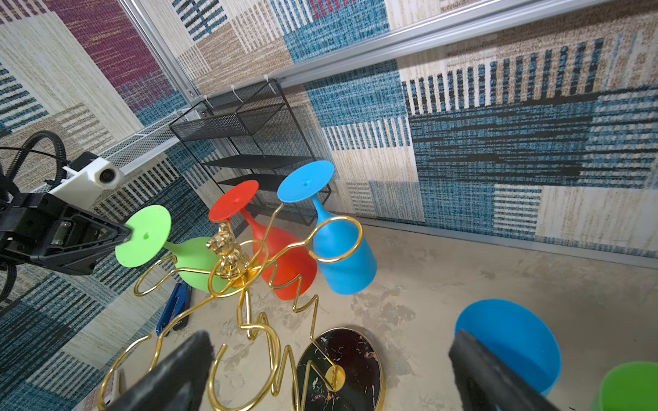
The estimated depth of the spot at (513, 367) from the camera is 27.3 centimetres.
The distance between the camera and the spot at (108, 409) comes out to 6.1 centimetres.
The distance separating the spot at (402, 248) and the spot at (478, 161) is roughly 22.8 centimetres.
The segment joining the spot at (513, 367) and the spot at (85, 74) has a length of 96.8 centimetres.
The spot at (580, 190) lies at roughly 39.3 centimetres from the camera.
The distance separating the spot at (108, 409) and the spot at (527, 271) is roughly 54.6 centimetres.
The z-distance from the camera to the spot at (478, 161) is 45.3 centimetres.
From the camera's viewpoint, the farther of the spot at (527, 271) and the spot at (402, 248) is the spot at (402, 248).
